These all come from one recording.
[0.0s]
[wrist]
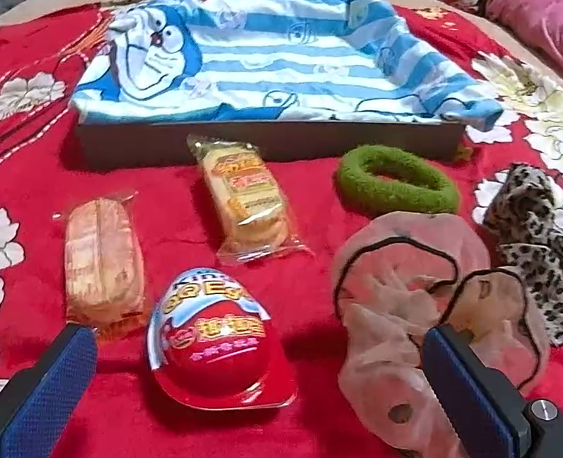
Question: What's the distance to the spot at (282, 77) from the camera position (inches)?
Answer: 14.3

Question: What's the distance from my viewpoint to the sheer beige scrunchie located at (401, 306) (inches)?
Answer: 5.5

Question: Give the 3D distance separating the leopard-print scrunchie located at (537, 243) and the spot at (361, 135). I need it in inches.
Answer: 5.8

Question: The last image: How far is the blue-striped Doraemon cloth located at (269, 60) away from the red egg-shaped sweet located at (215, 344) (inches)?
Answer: 13.1

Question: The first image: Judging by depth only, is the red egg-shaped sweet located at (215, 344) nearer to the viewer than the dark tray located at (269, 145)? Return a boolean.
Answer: True

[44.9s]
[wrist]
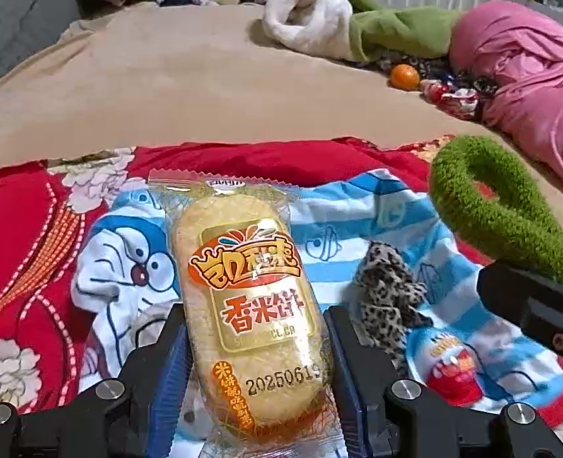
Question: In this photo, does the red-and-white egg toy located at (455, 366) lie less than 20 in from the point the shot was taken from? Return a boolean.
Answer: True

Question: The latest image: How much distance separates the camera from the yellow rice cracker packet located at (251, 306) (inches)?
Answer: 4.2

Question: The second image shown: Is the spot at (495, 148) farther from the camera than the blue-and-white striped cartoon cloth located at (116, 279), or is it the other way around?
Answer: blue-and-white striped cartoon cloth located at (116, 279)

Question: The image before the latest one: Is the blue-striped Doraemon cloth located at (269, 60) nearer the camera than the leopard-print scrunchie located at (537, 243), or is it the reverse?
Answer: leopard-print scrunchie

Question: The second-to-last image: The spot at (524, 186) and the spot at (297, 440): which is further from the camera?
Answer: spot at (524, 186)

